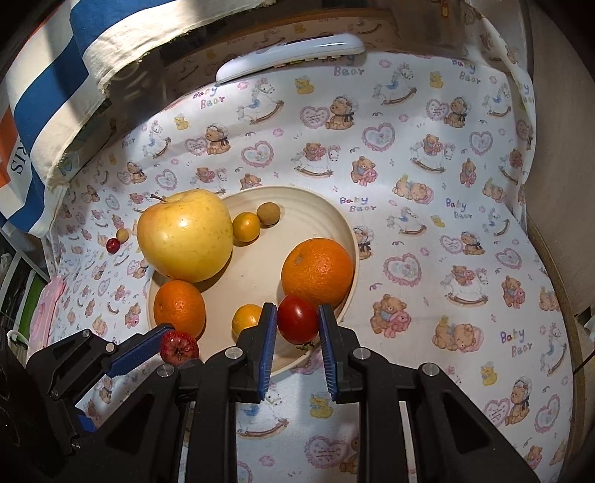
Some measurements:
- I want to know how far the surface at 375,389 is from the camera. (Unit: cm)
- Maybe 6.1 cm.
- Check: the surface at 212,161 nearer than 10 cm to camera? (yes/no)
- no
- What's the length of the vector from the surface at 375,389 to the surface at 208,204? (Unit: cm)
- Best guess: 17.0 cm.
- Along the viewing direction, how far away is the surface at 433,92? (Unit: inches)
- 6.1 in or so.
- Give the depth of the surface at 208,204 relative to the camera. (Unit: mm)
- Roughly 173 mm from the viewpoint.
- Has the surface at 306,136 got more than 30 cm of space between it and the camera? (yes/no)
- no
